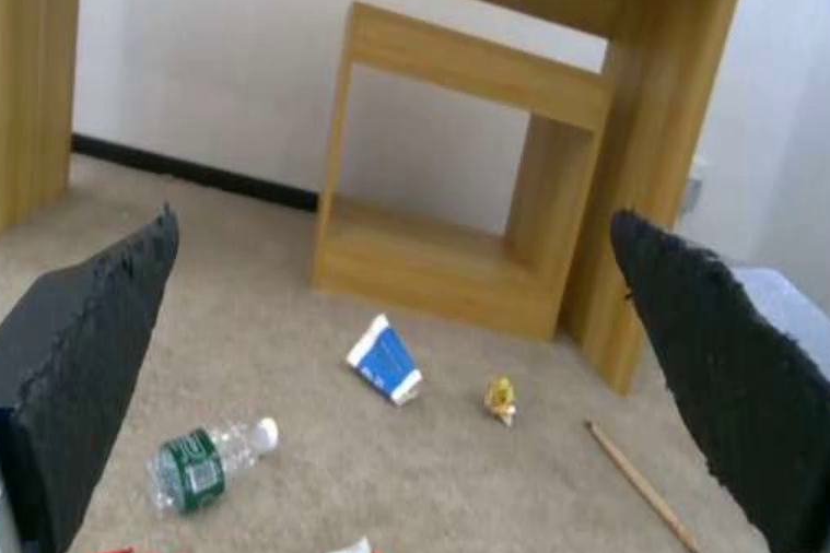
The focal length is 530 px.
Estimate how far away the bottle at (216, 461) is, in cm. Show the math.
Physical size ≈ 16.7 cm
Opposite edges: (151, 488), (279, 435)
Size in the image = √((279 - 151)² + (488 - 435)²) = 139 px
Distance = focal length × physical size / size in the image = 530 × 16.7 / 139 = 63.7 cm
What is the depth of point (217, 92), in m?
1.611
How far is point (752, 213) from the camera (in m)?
1.750
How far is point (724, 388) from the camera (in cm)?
9.5
